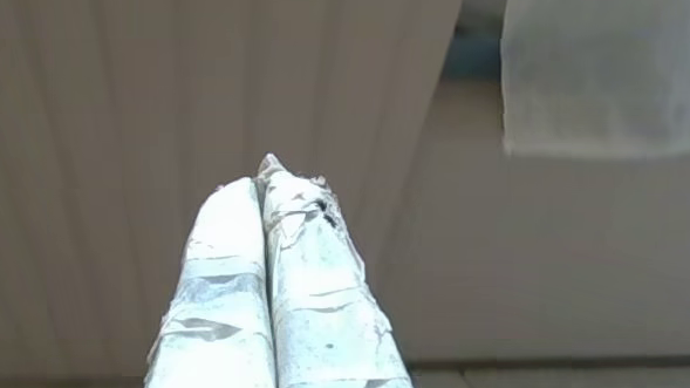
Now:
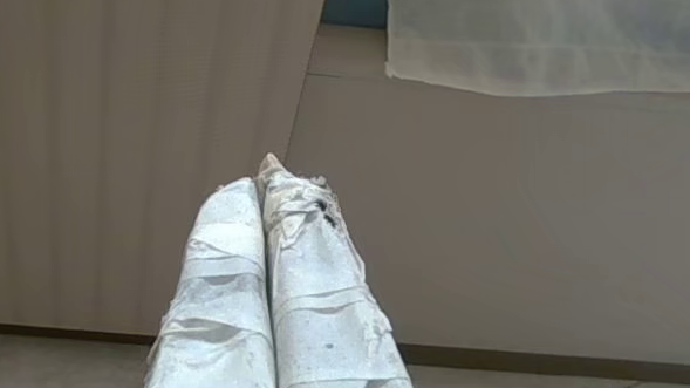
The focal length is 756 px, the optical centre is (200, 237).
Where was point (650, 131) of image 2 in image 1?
out of view
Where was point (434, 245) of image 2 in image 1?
[554, 279]
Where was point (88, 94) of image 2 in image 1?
[171, 200]
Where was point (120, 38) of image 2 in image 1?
[201, 151]
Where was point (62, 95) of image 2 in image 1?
[143, 203]
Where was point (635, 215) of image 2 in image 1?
out of view
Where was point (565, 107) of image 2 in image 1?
out of view
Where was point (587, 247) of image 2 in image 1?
out of view
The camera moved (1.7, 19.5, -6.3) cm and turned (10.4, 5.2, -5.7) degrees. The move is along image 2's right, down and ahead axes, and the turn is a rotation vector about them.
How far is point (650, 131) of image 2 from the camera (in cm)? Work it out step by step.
In image 1: out of view, so can't triangulate
Depth ≈ 68.2 cm
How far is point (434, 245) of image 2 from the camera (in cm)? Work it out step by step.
In image 1: (554, 279)
Lens distortion: small
Corrected for the turn = (554, 279) rotated by (-10.4, -5.2, 5.7) degrees = (470, 447)
Shift in y = 447 - 245 = 202 px
Pixels from centre = 447 - 237 = 210 px
Depth = (focal length × move down - pixels from centre × move ahead) / shift = (756 × 19.5 - 210 × (-6.3)) / 202 = (14742 - (-1323)) / 202 = 16065 / 202 = 79.5 cm
